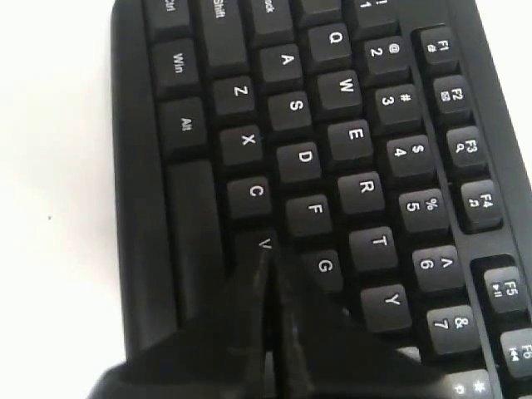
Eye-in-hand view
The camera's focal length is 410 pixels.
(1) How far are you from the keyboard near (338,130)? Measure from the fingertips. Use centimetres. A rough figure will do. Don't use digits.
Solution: Six centimetres.
